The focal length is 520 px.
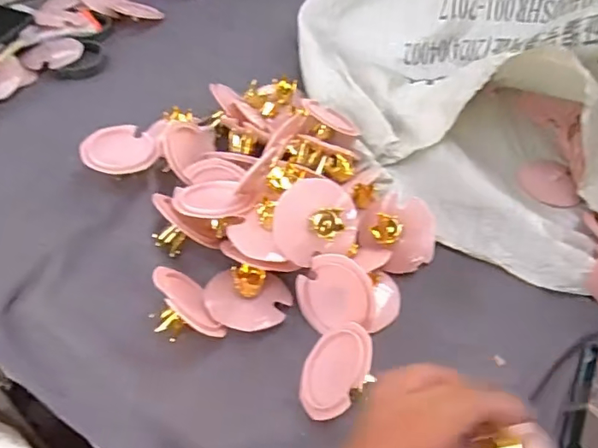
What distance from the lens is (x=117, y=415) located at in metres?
0.442

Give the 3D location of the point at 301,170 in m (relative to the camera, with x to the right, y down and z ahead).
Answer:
(0.003, -0.052, 0.502)

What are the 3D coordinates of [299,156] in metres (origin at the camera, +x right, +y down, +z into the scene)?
(0.001, -0.072, 0.546)

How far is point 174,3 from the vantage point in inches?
32.40

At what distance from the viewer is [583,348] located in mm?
466

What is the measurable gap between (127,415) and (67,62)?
1.525 ft

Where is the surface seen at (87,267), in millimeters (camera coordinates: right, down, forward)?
(-192, 39, 480)

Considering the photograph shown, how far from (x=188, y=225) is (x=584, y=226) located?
0.413 m

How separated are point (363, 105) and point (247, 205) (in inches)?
10.16

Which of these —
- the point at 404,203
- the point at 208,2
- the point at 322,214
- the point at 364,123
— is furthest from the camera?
the point at 208,2

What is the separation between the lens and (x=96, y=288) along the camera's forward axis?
1.538 feet

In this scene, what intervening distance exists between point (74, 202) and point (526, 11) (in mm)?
609

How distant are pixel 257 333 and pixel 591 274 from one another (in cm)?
32.5

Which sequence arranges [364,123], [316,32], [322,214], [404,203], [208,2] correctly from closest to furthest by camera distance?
[322,214], [404,203], [364,123], [316,32], [208,2]

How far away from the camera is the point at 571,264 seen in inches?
19.91

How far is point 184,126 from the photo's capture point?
55.6cm

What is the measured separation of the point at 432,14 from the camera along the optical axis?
0.731 m

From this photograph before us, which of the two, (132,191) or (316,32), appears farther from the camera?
(316,32)

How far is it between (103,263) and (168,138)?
0.140 metres

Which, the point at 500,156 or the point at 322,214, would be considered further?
the point at 500,156

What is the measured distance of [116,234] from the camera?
0.507 m

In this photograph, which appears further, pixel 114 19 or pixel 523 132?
pixel 114 19

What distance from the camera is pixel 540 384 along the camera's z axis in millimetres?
432
